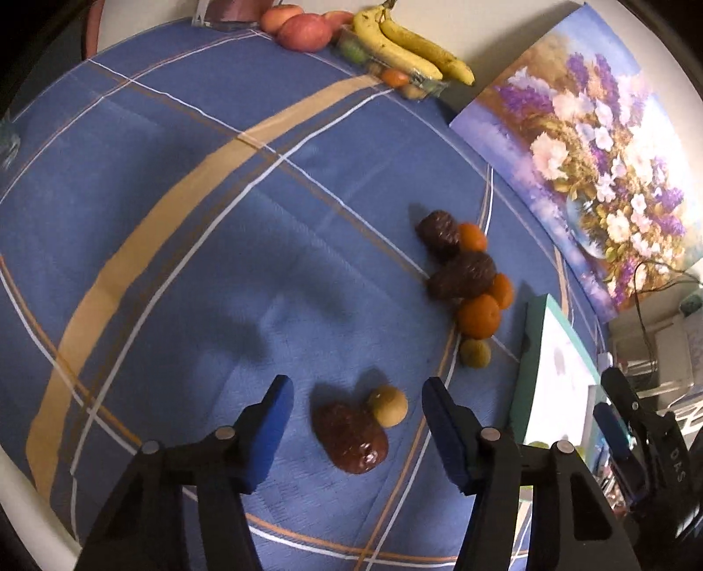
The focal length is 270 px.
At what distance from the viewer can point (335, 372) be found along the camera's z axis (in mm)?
162

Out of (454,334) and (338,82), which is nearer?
(454,334)

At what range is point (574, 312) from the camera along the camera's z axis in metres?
0.369

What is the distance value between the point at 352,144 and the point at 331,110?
2.19 inches

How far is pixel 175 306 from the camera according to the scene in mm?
128

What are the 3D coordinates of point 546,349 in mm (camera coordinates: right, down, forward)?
(249, 53, 285)

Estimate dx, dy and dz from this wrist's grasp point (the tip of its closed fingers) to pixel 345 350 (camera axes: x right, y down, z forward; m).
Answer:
(-0.006, -0.009, 0.038)

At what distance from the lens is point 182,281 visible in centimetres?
13.3

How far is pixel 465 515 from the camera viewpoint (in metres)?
0.174

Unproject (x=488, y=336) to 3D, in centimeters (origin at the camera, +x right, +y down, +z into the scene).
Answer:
(11.1, 2.3, 20.6)

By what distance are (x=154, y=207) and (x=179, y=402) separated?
0.410 feet

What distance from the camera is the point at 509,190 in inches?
14.33

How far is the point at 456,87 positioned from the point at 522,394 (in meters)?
0.501

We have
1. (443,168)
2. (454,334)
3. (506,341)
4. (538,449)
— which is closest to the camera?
(538,449)

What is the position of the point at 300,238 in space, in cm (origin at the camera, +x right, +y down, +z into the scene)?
(-3.7, -4.7, 17.5)

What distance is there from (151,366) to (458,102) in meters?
0.575

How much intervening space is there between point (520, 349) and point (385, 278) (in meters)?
0.185

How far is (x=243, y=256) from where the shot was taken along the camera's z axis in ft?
0.506

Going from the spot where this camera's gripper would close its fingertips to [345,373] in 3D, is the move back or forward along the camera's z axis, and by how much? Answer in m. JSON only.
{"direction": "forward", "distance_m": 0.034}

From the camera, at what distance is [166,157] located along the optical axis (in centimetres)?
14.1

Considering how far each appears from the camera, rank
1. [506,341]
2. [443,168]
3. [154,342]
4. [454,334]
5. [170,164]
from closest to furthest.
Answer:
[154,342] < [170,164] < [454,334] < [506,341] < [443,168]

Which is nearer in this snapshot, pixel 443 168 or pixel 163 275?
pixel 163 275

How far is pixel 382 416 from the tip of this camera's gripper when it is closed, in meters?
0.037

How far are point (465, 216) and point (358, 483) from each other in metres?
0.273

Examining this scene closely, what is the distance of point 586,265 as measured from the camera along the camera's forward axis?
400 millimetres

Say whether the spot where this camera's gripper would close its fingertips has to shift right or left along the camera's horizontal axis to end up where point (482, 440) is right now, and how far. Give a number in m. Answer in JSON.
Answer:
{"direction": "right", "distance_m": 0.039}

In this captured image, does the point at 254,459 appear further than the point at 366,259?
No
